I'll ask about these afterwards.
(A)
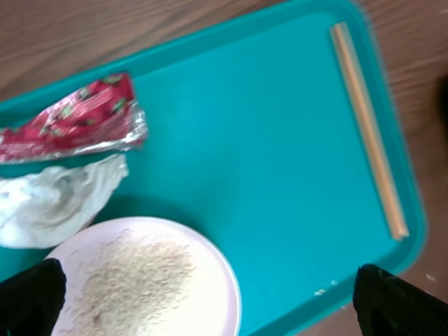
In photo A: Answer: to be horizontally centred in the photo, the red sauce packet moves right.
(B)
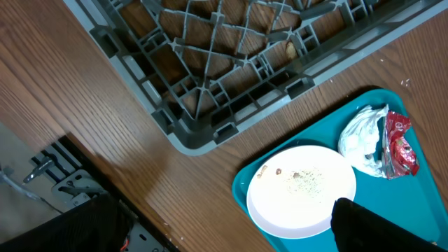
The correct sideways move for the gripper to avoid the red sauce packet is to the left.
